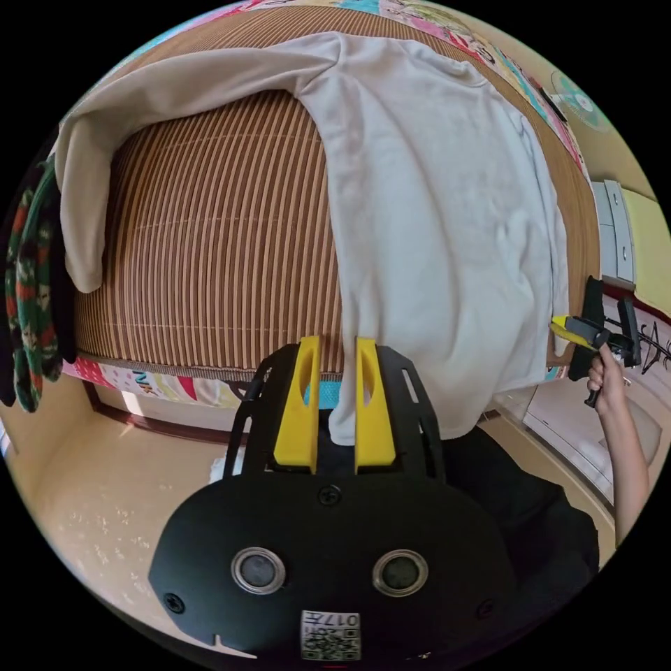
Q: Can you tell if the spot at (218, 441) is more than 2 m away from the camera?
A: no
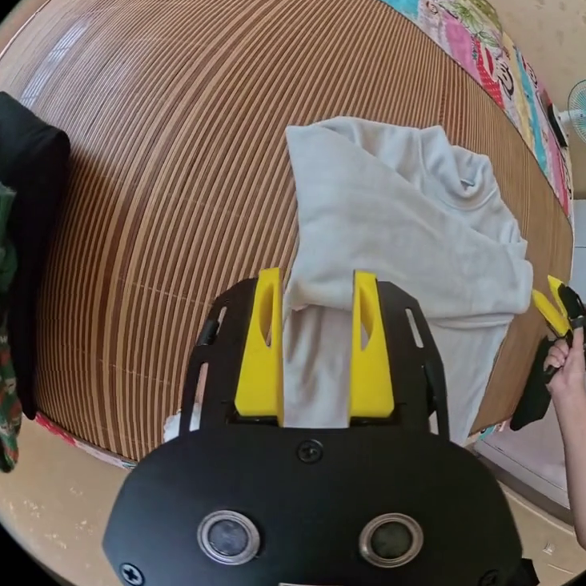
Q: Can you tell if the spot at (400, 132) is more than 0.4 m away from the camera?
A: no
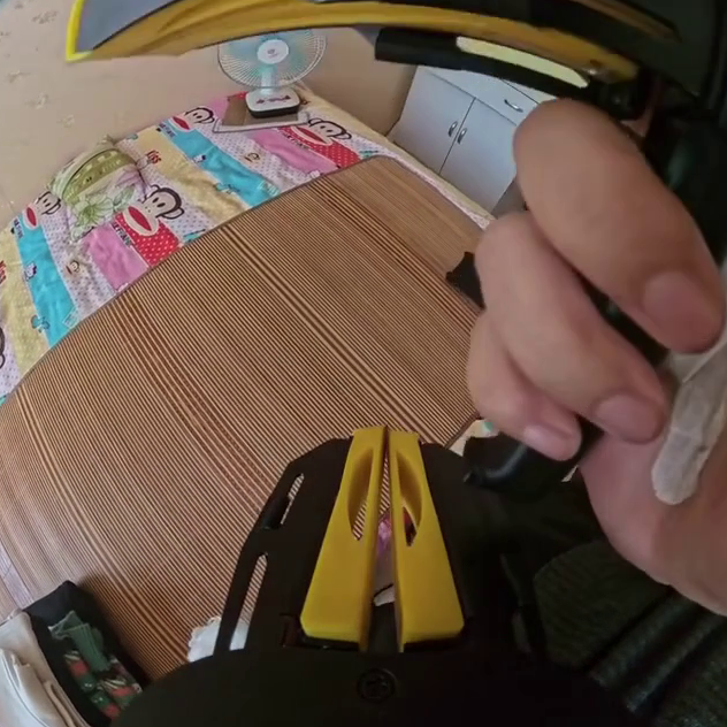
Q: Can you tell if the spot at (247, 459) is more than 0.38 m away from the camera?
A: yes
